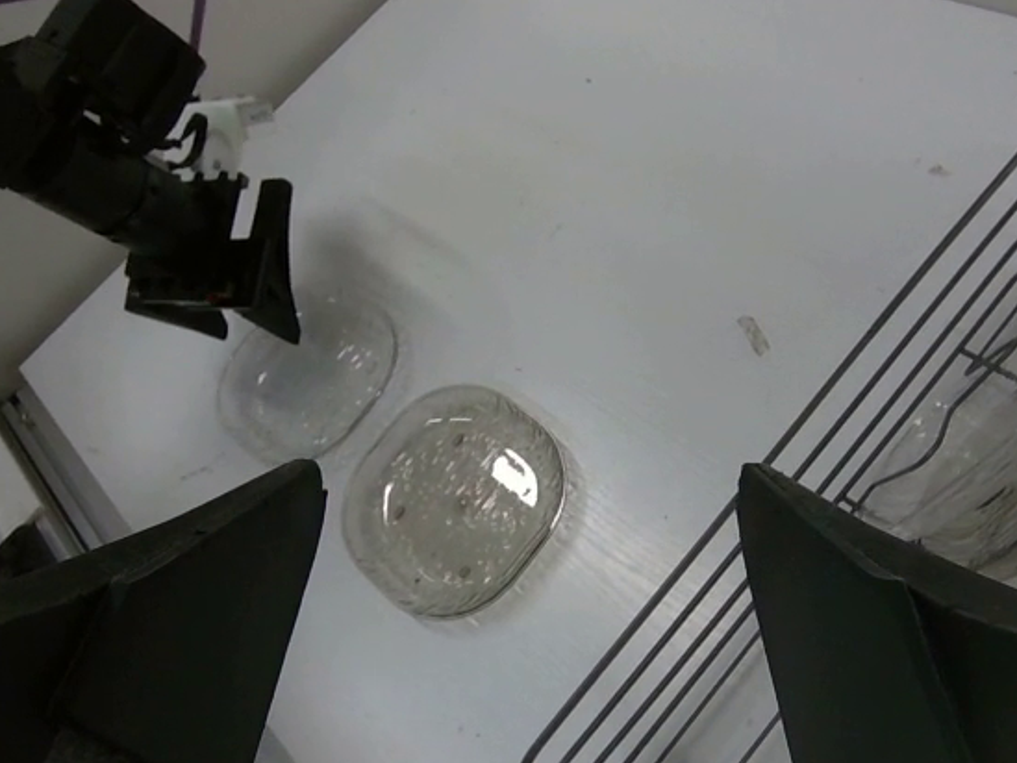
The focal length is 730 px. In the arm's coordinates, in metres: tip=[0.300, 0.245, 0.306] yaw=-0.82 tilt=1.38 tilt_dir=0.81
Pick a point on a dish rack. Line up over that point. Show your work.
Dish rack: pixel (643, 750)
Spot straight below the gripper: (706, 664)
Gap right in the image ≈ -0.036 m
Gap up in the image ≈ -0.042 m
Image right, in the arm's axes = (cos(yaw), sin(yaw)) = (cos(-0.82), sin(-0.82)) = (0.682, -0.731)
Image up, in the arm's axes = (-sin(yaw), cos(yaw)) = (0.731, 0.682)
Move = gap right × image right + gap up × image up = -0.036 × (0.682, -0.731) + (-0.042) × (0.731, 0.682) = (-0.055, -0.002) m
Goal = tip + move = (0.300, 0.245) + (-0.055, -0.002) = (0.245, 0.243) m
Length of the move = √((-0.055)² + (-0.002)²) = 0.055 m
Lined up before moving (within 0.02 m)? 0.055 ≥ 0.02, so no
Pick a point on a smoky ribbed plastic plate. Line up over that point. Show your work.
Smoky ribbed plastic plate: pixel (454, 499)
Spot straight below the gripper: (706, 664)
Gap right in the image ≈ -0.152 m
Gap up in the image ≈ 0.108 m
Image right, in the arm's axes = (cos(yaw), sin(yaw)) = (cos(-0.82), sin(-0.82)) = (0.682, -0.731)
Image up, in the arm's axes = (-sin(yaw), cos(yaw)) = (0.731, 0.682)
Move = gap right × image right + gap up × image up = -0.152 × (0.682, -0.731) + 0.108 × (0.731, 0.682) = (-0.025, 0.185) m
Goal = tip + move = (0.300, 0.245) + (-0.025, 0.185) = (0.275, 0.430) m
Length of the move = √((-0.025)² + 0.185²) = 0.187 m
Lined up before moving (within 0.02 m)? 0.187 ≥ 0.02, so no
